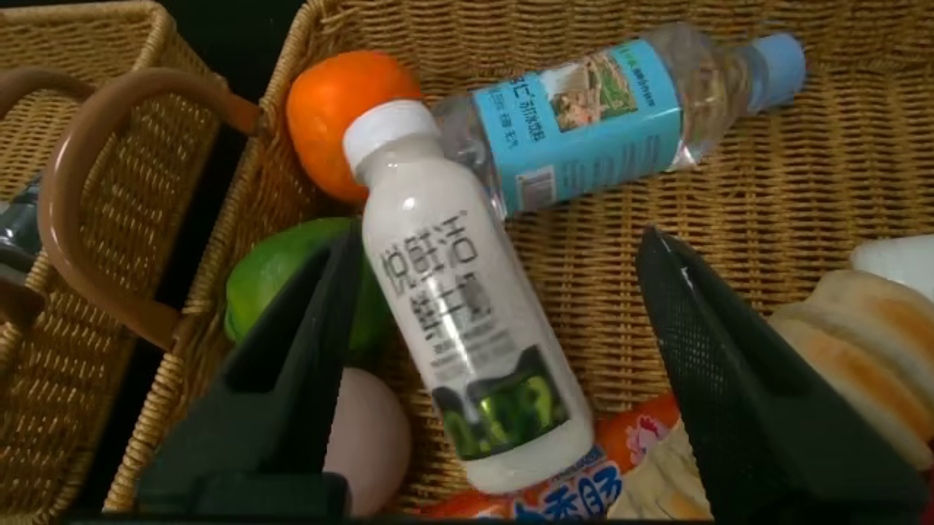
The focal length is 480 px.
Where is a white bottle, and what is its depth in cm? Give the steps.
Position in the image: (498, 376)
Edges: (370, 110), (545, 479)
Span in the image = sqrt((545 - 370)**2 + (479 - 110)**2) = 408 px
Actual span ~ 15.6 cm
Distance = focal length * actual span / span in the image = 480 * 15.6 / 408 = 18.4 cm
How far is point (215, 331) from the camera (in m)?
0.205
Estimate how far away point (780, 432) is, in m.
0.073
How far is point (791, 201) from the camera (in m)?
0.238
